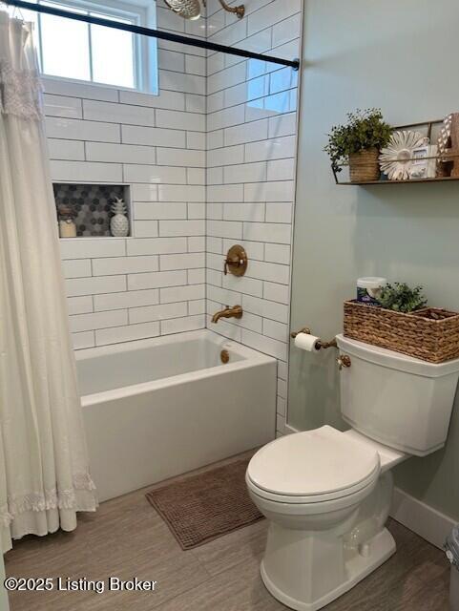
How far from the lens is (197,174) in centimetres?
292

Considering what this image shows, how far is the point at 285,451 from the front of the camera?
1.67 metres

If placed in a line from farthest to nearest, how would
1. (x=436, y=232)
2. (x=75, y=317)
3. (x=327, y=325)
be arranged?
(x=75, y=317) > (x=327, y=325) > (x=436, y=232)

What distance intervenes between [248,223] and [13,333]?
1431 mm

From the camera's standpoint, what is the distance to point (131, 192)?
2.71 metres

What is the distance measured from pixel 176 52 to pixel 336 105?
119cm

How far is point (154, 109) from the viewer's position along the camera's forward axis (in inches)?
105

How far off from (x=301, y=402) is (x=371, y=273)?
0.86 metres

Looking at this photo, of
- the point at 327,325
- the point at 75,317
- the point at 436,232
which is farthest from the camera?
the point at 75,317

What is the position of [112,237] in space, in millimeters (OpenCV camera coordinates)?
(-700, -407, 2707)

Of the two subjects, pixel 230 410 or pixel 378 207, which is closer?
pixel 378 207

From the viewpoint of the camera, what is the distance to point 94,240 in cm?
263

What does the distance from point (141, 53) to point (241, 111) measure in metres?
0.74

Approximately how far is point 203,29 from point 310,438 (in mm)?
2475

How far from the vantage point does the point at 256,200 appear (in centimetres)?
254

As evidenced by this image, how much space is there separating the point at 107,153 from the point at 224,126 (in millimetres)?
713

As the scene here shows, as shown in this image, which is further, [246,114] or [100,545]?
[246,114]

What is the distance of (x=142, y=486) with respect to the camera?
2240 millimetres

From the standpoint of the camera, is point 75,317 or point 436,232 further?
point 75,317

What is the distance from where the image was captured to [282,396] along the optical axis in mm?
2568

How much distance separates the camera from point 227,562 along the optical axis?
5.90 feet

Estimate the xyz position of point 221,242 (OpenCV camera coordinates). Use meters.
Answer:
(-0.05, -0.40, 2.89)

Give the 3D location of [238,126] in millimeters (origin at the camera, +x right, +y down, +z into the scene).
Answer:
(49, -1031, 2615)
